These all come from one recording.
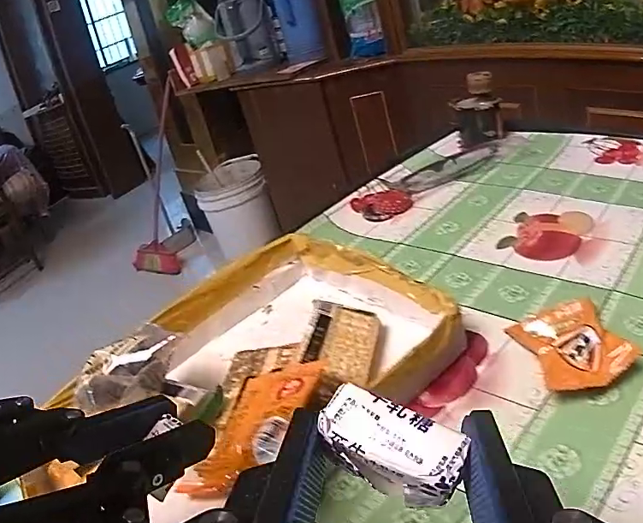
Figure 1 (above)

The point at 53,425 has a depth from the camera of 18.7 cm.
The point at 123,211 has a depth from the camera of 331.3 cm.
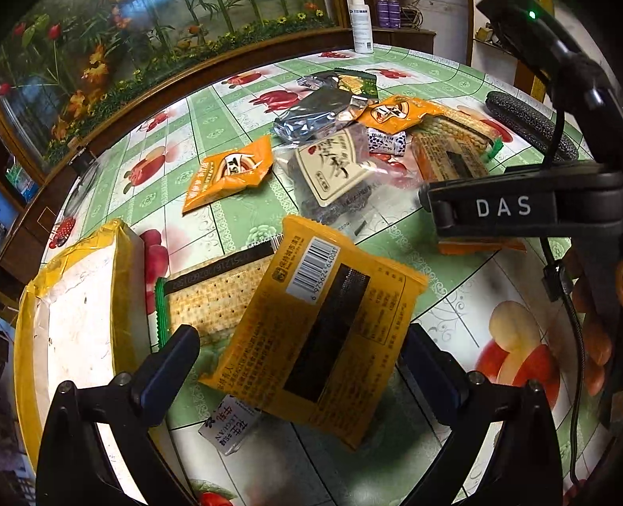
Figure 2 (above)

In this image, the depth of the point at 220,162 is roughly 18.9 cm.
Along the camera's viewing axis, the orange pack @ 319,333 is 9.4 cm out.
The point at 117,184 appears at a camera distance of 25.7 cm.
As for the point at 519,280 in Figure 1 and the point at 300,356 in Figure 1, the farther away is the point at 519,280 in Figure 1.
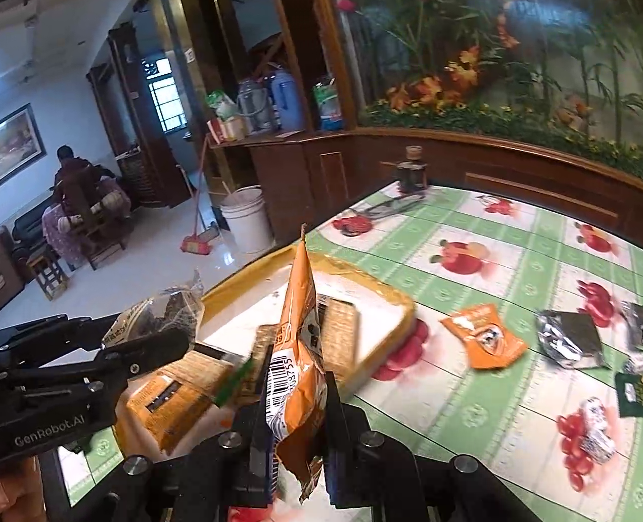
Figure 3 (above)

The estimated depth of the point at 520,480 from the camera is 15.2 cm.
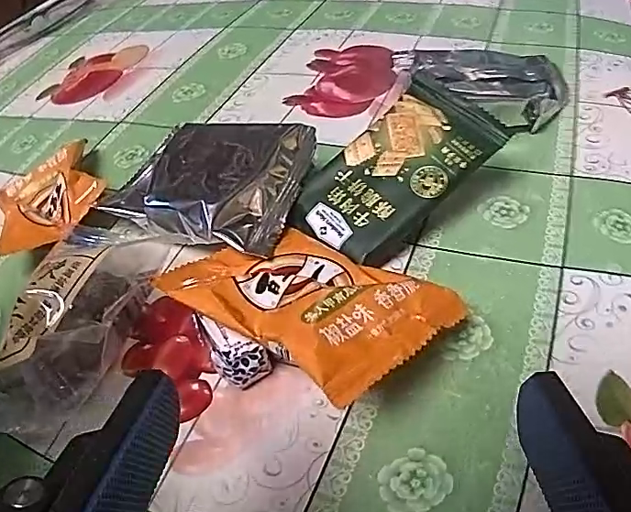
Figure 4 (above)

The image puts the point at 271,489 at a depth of 16.3 cm.
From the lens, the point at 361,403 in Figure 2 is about 8.6 cm away.
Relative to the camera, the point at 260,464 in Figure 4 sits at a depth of 16.9 cm.
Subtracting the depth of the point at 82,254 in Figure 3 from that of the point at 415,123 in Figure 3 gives -127.2 cm.
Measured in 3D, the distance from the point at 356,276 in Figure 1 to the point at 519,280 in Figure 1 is 12.6 cm.
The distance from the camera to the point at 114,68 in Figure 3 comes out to 250.9 cm.
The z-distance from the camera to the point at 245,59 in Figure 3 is 184.7 cm.
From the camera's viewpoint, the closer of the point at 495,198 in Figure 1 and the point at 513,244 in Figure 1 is the point at 513,244 in Figure 1.
